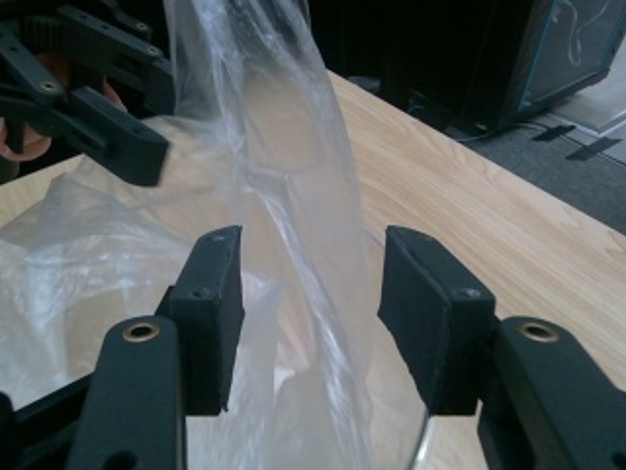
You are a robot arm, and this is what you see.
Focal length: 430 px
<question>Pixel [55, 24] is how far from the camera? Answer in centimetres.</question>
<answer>Roughly 18.3 cm.</answer>
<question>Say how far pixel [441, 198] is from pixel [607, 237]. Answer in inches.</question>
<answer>Approximately 5.4 in.</answer>
